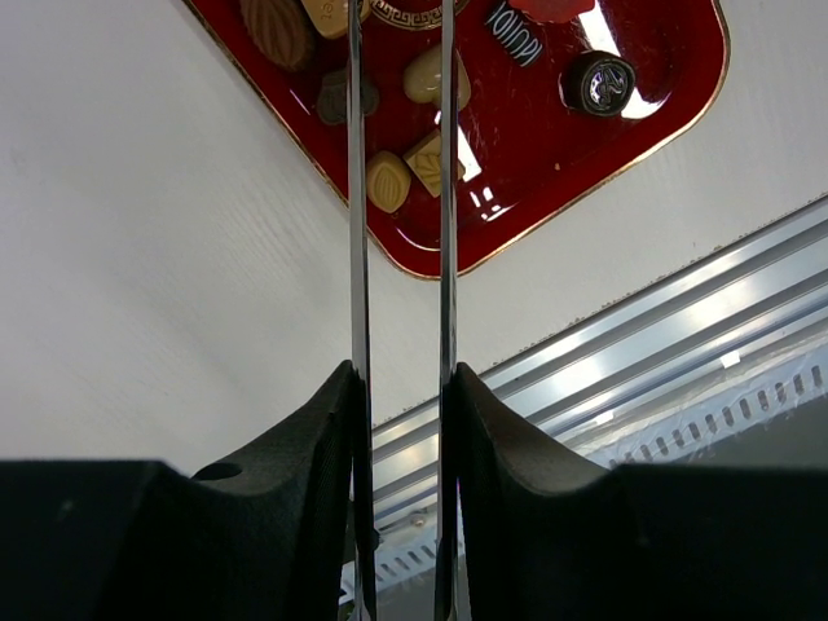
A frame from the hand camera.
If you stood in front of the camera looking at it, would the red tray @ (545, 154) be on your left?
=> yes
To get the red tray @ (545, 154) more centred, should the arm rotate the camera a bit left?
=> no
